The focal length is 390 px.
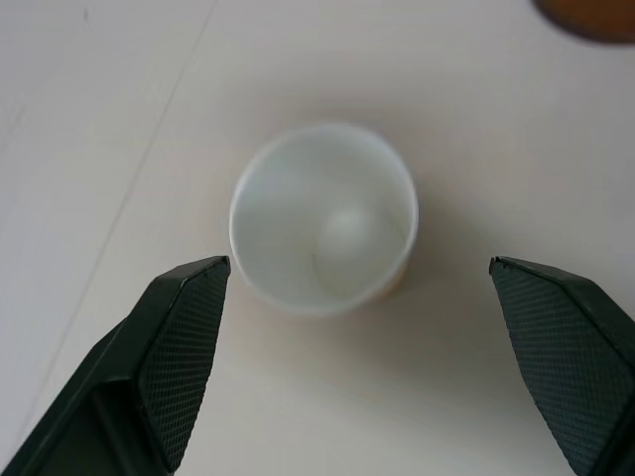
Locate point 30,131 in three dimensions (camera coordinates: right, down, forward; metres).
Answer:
(-0.255, -0.096, 0.341)

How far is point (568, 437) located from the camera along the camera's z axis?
0.072 metres

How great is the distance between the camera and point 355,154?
0.170 meters

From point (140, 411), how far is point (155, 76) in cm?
30.4

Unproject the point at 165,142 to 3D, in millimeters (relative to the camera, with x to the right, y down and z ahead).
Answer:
(-112, -71, 286)

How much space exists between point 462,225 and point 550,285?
0.424 ft

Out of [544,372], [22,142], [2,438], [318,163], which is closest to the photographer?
[544,372]

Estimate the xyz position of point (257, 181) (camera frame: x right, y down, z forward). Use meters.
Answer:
(-0.026, -0.025, 0.169)

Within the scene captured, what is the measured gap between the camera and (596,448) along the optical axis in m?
0.065

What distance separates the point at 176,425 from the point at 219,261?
40mm

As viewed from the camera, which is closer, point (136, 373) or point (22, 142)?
point (136, 373)

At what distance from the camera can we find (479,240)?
197 mm

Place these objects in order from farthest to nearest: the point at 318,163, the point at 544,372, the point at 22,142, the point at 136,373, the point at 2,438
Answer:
1. the point at 22,142
2. the point at 2,438
3. the point at 318,163
4. the point at 544,372
5. the point at 136,373

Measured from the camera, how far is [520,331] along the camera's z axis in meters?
0.091

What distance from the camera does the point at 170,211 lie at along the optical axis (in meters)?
0.272

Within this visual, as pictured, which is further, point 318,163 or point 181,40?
point 181,40

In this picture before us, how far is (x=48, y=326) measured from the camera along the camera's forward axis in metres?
0.286

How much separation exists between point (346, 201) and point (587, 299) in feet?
0.501

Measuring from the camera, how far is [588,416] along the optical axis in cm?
6.7

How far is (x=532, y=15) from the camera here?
8.64 inches

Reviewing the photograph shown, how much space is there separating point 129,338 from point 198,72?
0.273 m

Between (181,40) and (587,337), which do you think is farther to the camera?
(181,40)
